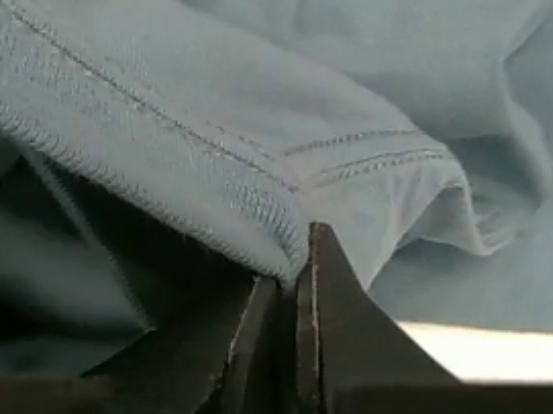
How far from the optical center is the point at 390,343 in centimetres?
9.1

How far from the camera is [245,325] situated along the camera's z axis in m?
0.096

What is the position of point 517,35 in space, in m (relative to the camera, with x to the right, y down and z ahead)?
(0.069, -0.049, 0.221)

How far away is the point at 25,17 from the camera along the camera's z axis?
0.103 meters

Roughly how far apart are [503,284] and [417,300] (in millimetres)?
29

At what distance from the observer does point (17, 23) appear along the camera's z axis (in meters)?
0.102

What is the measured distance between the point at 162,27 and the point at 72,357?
0.297ft

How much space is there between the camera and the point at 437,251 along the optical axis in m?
0.263

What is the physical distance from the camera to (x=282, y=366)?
85mm

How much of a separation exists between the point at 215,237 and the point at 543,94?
0.161 metres

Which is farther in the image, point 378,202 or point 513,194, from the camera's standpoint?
point 513,194

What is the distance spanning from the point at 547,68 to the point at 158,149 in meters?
0.166

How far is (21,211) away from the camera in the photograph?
0.584 ft

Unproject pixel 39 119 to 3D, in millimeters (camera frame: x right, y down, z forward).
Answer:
(-30, -11, 103)

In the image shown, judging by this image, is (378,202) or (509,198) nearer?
(378,202)

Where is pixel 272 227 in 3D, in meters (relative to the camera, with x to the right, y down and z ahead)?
(0.000, 0.003, 0.123)

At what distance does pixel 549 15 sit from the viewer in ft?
0.779

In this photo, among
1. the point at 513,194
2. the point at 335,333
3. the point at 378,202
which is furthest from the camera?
the point at 513,194

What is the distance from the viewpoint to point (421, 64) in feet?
0.726

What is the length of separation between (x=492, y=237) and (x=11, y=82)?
0.609ft

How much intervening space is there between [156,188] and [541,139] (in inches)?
6.53

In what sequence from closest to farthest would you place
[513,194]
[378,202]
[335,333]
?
1. [335,333]
2. [378,202]
3. [513,194]
